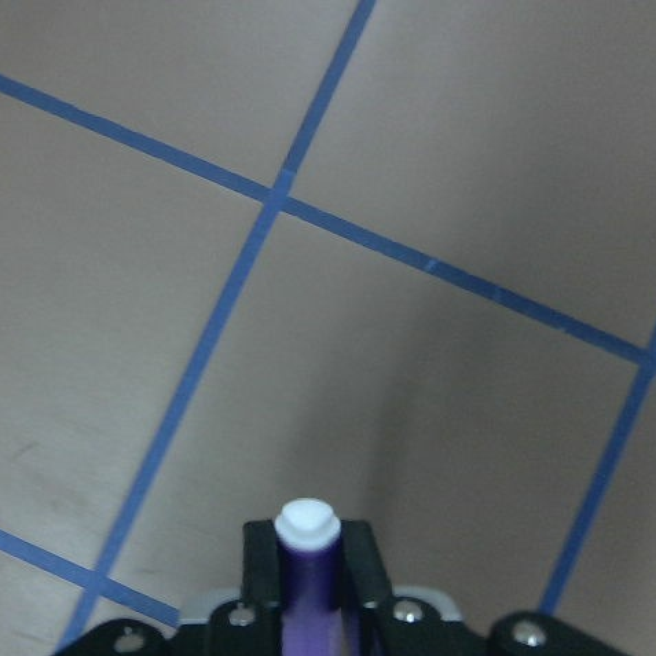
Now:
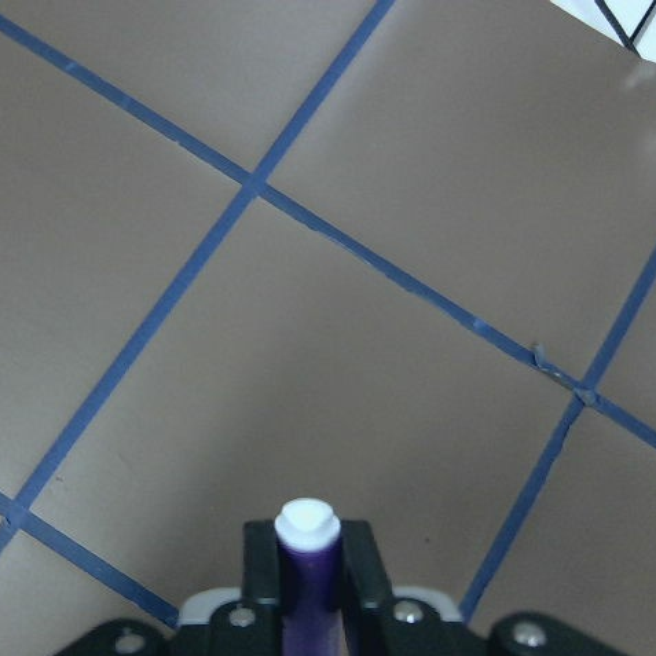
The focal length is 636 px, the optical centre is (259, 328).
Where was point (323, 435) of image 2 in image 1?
out of view
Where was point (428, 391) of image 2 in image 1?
out of view
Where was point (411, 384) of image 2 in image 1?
out of view
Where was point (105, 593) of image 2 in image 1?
out of view
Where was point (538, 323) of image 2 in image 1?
out of view
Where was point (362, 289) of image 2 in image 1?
out of view
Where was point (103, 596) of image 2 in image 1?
out of view
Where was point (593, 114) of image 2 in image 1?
out of view
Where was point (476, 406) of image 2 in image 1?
out of view
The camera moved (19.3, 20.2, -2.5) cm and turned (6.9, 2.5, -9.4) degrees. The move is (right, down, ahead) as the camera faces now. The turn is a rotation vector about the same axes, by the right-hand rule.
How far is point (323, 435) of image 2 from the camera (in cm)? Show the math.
In image 1: out of view, so can't triangulate
Estimated depth: about 37.6 cm
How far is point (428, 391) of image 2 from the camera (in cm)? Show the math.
In image 1: out of view, so can't triangulate
Estimated depth: about 38.6 cm
